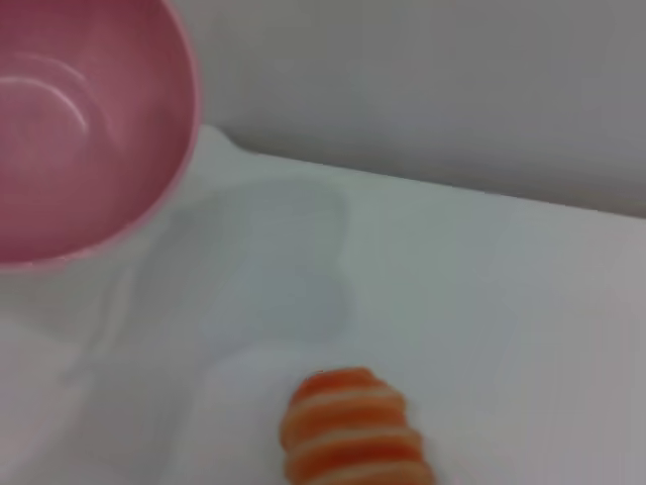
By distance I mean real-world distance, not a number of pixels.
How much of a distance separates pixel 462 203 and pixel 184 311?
0.671ft

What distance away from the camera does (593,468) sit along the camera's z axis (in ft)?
1.035

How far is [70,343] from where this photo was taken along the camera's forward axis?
0.387 metres

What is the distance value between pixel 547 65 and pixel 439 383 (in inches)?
7.98

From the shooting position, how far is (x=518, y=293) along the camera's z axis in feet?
1.254

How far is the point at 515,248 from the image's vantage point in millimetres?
404

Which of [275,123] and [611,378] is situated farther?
[275,123]

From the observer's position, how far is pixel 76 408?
35.8cm

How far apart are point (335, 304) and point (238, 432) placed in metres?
0.098

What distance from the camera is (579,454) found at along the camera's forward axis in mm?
321

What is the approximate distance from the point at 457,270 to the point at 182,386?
18.6 cm

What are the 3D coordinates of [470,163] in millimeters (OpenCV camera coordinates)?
(105, -60, 458)

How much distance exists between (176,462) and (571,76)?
32.2 centimetres

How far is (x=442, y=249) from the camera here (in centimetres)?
40.9

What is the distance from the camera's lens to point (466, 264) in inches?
15.73

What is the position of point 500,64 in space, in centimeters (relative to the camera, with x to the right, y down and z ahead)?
(10.7, -11.3, 38.6)

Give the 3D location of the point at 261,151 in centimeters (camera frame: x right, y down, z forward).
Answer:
(-5.9, -8.0, 52.8)

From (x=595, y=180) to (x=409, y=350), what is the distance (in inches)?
7.28

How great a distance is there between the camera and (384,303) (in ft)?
1.269
